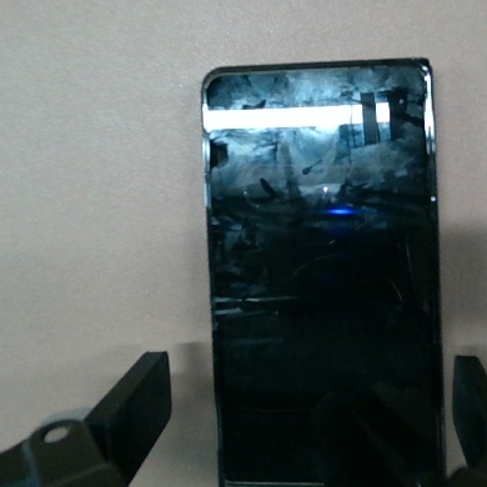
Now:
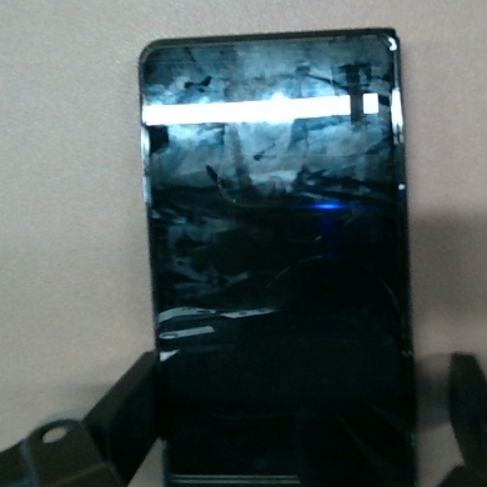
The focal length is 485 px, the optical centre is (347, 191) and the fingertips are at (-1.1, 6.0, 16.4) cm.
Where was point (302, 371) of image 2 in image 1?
[343, 362]
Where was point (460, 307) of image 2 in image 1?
[484, 308]
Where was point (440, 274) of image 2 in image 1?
[466, 277]
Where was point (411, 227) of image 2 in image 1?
[441, 235]
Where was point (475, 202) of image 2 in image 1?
out of view
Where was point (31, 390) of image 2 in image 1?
[98, 378]
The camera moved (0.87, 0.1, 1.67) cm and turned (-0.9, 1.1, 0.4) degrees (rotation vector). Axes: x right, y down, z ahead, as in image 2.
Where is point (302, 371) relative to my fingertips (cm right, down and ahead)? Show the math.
Same point in image 1: (343, 362)
Lens distortion: small
With the camera's turn undone = (343, 362) rotated by (0.9, -1.1, -0.4) degrees = (335, 354)
Disparity in x = 335 - 302 = 33 px
Pixels from centre = 335 - 347 = -12 px
Depth = (focal length * move right - pixels from centre * move ahead) / disparity = (485 * 0.87 - (-12) * 1.67) / 33 = (421.95 - (-20.04)) / 33 = 441.99 / 33 = 13.4 cm
Right of the camera = (x - centre x) * depth / focal length = (302 - 347) * 13.4 / 485 = -1.2 cm
Down from the camera = (y - centre y) * depth / focal length = (371 - 191) * 13.4 / 485 = 5.0 cm
Offset = (right, down, depth) - fingertips = (-1.2, 5.0, 13.4) - (-1.1, 6.0, 16.4) = (-0.1, -1.0, -3.0) cm
Would the fingertips close on that exact spot? maybe
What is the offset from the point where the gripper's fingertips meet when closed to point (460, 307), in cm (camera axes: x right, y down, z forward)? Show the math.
Same point in image 1: (484, 308)
Lens distortion: small
With the camera's turn undone = (484, 308) rotated by (0.9, -1.1, -0.4) degrees = (474, 298)
Disparity in x = 474 - 460 = 14 px
Pixels from centre = 474 - 347 = 127 px
Depth = (focal length * move right - pixels from centre * move ahead) / disparity = (485 * 0.87 - 127 * 1.67) / 14 = (421.95 - 212.09) / 14 = 209.86 / 14 = 15.0 cm
Right of the camera = (x - centre x) * depth / focal length = (460 - 347) * 15.0 / 485 = 3.5 cm
Down from the camera = (y - centre y) * depth / focal length = (307 - 191) * 15.0 / 485 = 3.6 cm
Offset = (right, down, depth) - fingertips = (3.5, 3.6, 15.0) - (-1.1, 6.0, 16.4) = (4.6, -2.4, -1.4) cm
Would the fingertips close on that exact spot? no
